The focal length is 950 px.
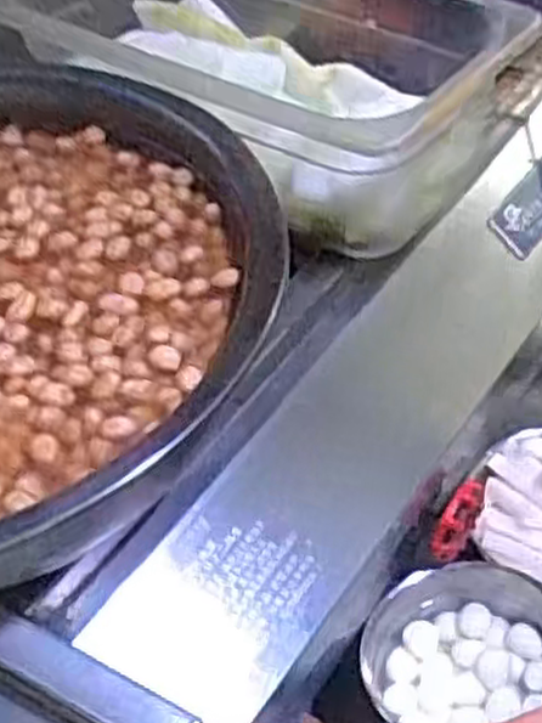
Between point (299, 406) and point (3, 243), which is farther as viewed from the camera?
point (299, 406)

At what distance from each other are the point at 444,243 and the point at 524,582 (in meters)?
0.228

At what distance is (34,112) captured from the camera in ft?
1.941

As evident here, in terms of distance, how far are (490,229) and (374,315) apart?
11.0cm

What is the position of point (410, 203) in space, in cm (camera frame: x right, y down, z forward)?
(8.2, -8.8, 57.0)

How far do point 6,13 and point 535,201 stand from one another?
353 mm

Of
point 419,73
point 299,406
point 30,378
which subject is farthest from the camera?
point 419,73

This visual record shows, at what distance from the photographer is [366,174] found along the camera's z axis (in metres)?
0.543

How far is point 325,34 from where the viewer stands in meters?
0.688

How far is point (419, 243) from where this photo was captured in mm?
617

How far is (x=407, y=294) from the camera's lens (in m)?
0.622

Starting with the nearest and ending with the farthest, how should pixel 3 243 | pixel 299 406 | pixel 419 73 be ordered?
1. pixel 3 243
2. pixel 299 406
3. pixel 419 73

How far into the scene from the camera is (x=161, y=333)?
0.454 meters

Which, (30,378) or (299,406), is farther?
(299,406)

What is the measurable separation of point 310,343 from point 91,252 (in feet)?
0.480

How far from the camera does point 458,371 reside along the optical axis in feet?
2.135

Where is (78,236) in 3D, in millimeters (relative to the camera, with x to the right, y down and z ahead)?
(-94, -58, 514)

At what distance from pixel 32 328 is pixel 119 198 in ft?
0.330

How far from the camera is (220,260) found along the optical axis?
0.492 metres

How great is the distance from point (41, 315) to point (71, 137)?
14.6 cm

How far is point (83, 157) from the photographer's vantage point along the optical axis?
56.8cm

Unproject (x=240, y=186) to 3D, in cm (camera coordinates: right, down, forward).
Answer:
(-1.4, -8.6, 52.1)
